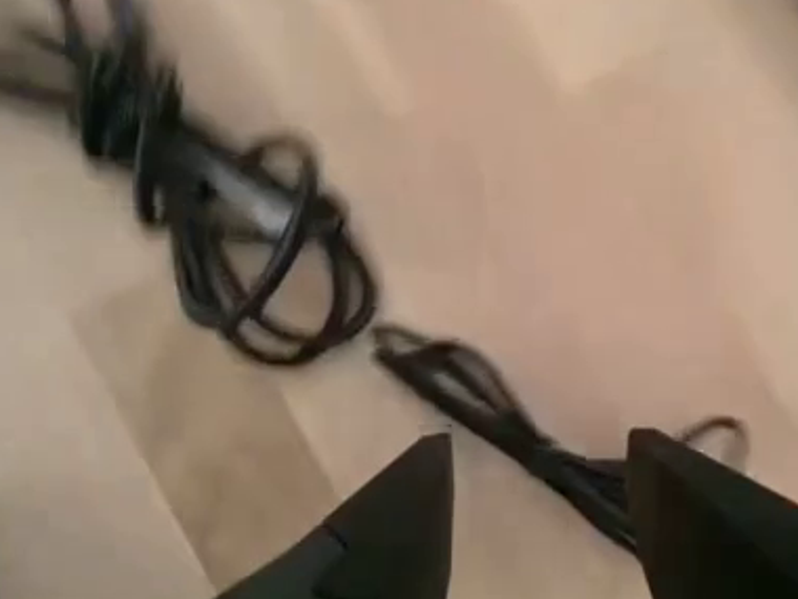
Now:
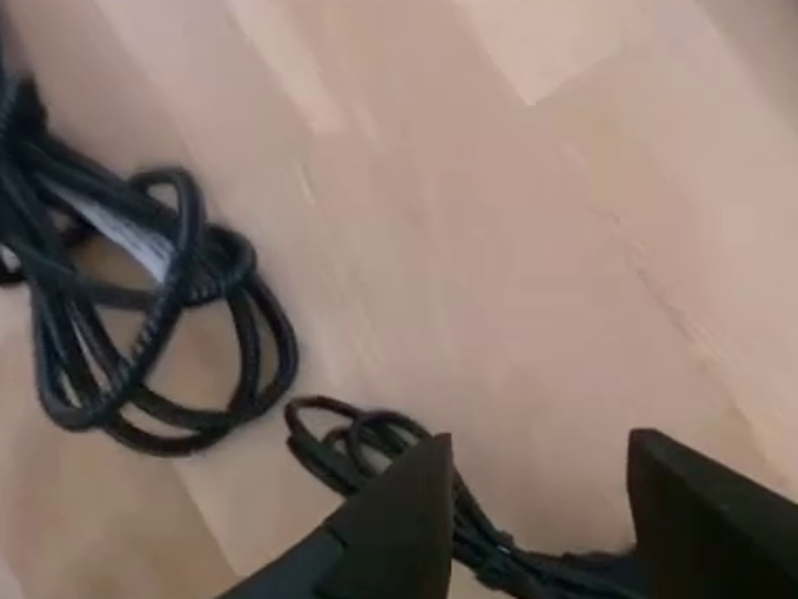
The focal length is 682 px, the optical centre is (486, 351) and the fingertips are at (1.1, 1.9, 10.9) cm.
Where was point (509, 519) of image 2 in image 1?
[551, 428]
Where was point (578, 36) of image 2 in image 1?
[613, 36]
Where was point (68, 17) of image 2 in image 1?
[195, 16]
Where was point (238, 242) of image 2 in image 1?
[332, 200]
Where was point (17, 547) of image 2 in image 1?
[150, 441]
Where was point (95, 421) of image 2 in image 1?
[221, 328]
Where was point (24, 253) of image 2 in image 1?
[170, 201]
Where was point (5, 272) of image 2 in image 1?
[153, 217]
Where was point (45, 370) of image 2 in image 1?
[186, 291]
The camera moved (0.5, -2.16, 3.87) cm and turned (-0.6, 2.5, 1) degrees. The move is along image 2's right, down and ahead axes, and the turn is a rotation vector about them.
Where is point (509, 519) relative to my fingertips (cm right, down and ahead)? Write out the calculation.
Match in image 1: (551, 428)
Lens distortion: small
With the camera's turn undone = (551, 428) rotated by (0.6, -2.5, -1) degrees = (522, 420)
Disparity in y = 420 - 519 = -99 px
Pixels from centre = 420 - 351 = 69 px
Depth = (focal length * move down - pixels from centre * move ahead) / disparity = (682 * (-2.16) - 69 * 3.87) / (-99) = (-1473.12 - 267.03) / (-99) = -1740.15 / (-99) = 17.6 cm
Right of the camera = (x - centre x) * depth / focal length = (509 - 486) * 17.6 / 682 = 0.6 cm
Down from the camera = (y - centre y) * depth / focal length = (519 - 351) * 17.6 / 682 = 4.3 cm
From the fingertips = (right, down, depth) - fingertips = (0.6, 4.3, 17.6) - (1.1, 1.9, 10.9) = (-0.5, 2.4, 6.7) cm
Between the fingers? no
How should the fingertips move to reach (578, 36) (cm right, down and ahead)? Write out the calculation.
Match in image 1: (613, 36)
Lens distortion: small
With the camera's turn undone = (613, 36) rotated by (0.6, -2.5, -1) degrees = (577, 28)
Disparity in y = 28 - 36 = -8 px, too small to triangulate
Depth: about 20.4 cm
Right of the camera = (x - centre x) * depth / focal length = (578 - 486) * 20.4 / 682 = 2.8 cm
Down from the camera = (y - centre y) * depth / focal length = (36 - 351) * 20.4 / 682 = -9.4 cm
From the fingertips = (right, down, depth) - fingertips = (2.8, -9.4, 20.4) - (1.1, 1.9, 10.9) = (1.7, -11.3, 9.5) cm
Between the fingers? no
